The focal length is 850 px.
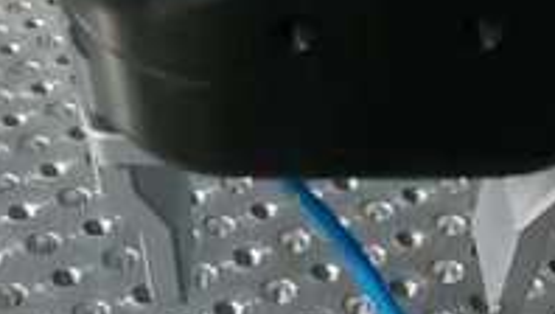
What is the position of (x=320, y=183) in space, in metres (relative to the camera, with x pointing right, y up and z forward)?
(0.012, -0.008, 0.243)

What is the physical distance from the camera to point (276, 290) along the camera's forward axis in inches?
8.14

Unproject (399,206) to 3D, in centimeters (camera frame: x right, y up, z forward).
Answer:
(3.4, -1.4, 23.8)

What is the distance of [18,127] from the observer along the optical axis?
9.97 inches

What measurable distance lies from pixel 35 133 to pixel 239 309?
0.092 m

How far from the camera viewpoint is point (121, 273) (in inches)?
8.06

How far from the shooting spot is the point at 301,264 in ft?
0.699

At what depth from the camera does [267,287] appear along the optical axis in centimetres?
20.7

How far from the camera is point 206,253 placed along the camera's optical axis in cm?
21.3

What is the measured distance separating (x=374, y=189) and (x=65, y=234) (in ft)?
0.284

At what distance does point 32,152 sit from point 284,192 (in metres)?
0.073

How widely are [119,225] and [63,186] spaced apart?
2.3 cm

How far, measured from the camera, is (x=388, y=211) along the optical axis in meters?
0.236

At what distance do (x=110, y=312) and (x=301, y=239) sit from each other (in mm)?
55

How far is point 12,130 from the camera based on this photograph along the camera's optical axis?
25.2 centimetres

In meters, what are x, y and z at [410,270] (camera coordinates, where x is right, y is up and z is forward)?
(0.034, -0.029, 0.215)

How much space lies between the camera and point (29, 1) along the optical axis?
0.322 metres
